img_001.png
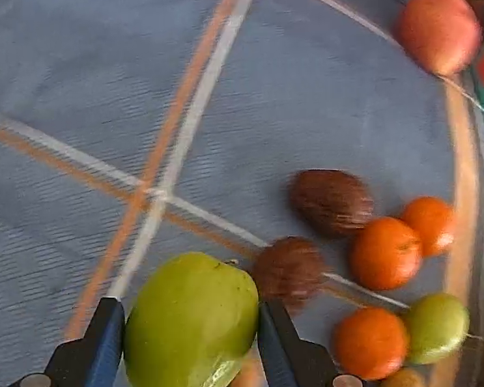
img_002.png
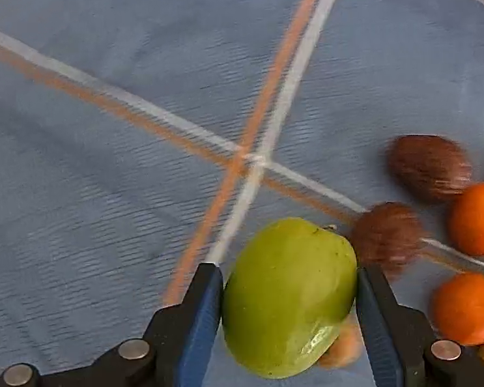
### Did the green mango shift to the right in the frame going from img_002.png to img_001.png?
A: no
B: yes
A

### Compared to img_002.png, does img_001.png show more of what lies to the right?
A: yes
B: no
A

